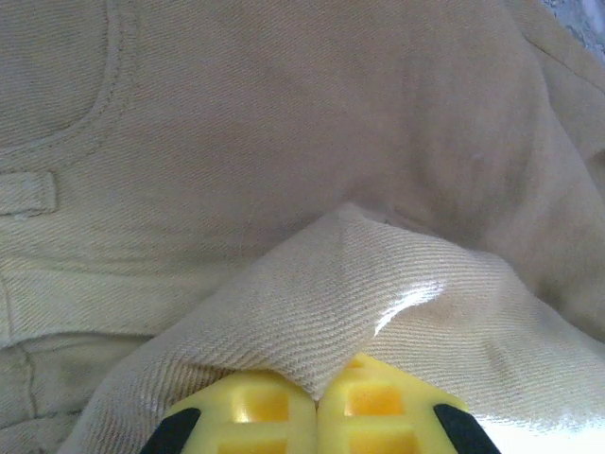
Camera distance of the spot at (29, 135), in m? 0.145 meters, roughly.
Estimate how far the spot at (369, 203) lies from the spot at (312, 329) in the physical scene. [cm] I get 11.6 centimeters.
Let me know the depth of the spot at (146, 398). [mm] Close to 82 millimeters.
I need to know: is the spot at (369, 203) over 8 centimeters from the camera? yes
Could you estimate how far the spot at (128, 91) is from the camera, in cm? 15.4 centimeters, roughly.
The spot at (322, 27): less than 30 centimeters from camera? yes
